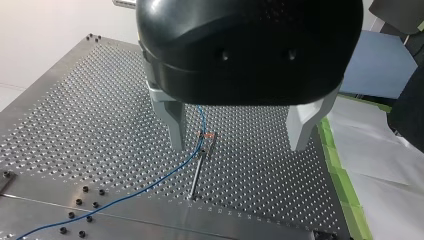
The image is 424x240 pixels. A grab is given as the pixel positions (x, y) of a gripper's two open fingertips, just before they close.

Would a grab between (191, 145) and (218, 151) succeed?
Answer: Yes

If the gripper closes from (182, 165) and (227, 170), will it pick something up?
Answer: No

